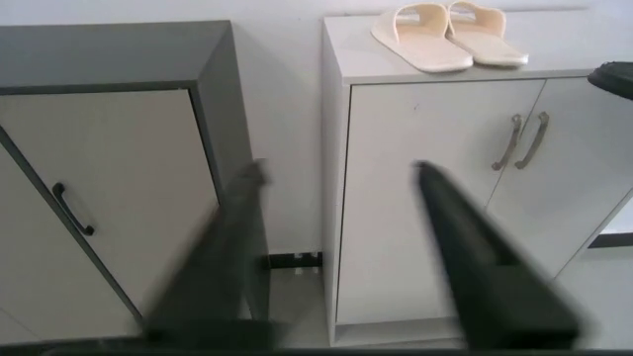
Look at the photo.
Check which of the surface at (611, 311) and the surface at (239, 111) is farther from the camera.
The surface at (611, 311)
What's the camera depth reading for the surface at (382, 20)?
About 0.483 m
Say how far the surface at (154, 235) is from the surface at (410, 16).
About 0.524 m
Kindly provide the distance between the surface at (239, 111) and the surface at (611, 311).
About 1.132 m
